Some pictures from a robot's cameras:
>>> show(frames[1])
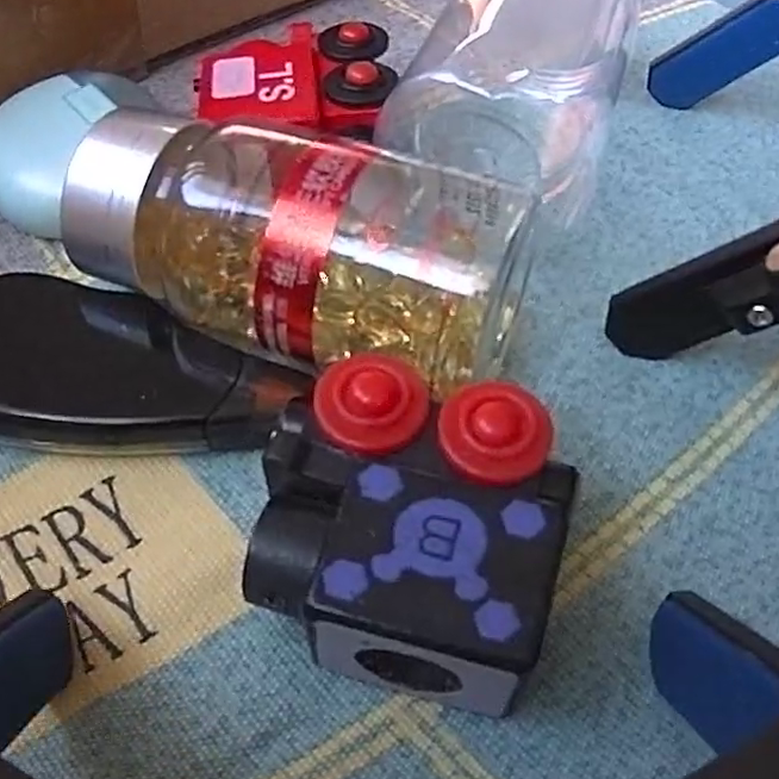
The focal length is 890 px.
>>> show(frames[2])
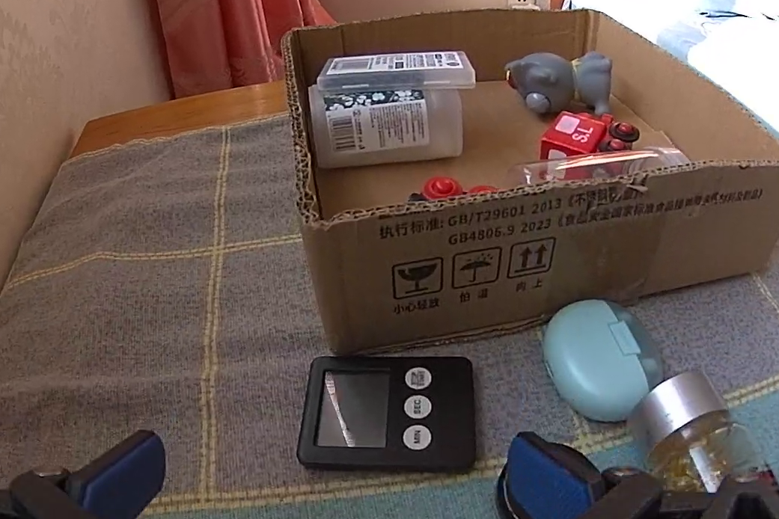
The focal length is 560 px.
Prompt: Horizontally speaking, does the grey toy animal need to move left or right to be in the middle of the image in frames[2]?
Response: left

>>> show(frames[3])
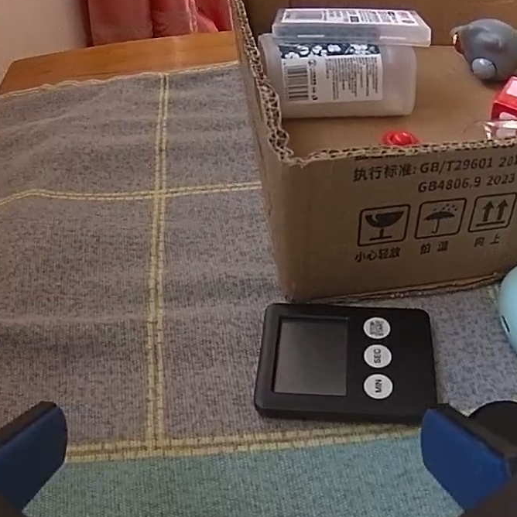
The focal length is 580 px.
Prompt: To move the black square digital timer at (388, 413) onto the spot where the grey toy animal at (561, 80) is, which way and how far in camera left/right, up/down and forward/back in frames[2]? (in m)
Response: right: 0.129, up: 0.193, forward: 0.112

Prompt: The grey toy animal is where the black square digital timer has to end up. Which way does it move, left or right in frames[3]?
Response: right

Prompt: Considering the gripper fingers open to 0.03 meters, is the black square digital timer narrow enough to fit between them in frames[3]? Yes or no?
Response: No

